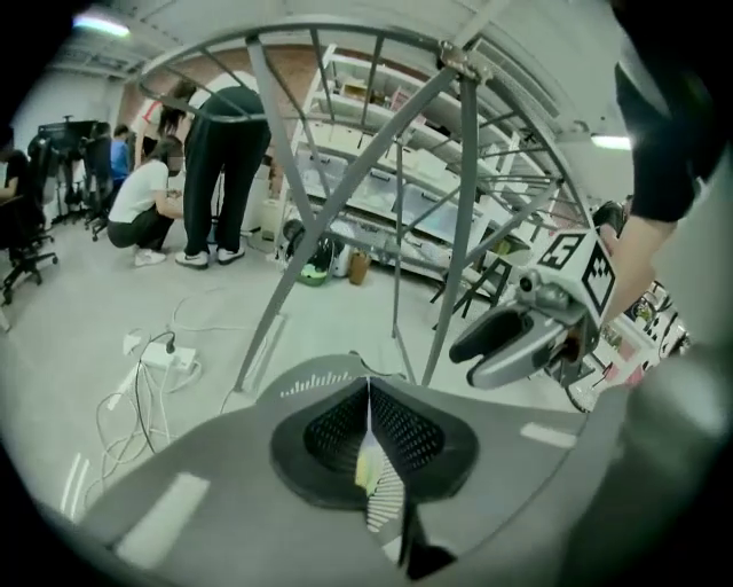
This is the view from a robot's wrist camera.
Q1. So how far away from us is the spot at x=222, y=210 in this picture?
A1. It's about 86.1 cm away.

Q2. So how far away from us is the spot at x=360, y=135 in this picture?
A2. It's about 113.8 cm away.

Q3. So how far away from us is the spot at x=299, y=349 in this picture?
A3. It's about 69.4 cm away.

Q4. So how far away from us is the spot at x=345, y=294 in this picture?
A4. It's about 120.6 cm away.

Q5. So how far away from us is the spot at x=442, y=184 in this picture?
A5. It's about 138.5 cm away.

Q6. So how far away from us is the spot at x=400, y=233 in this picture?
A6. It's about 64.4 cm away.

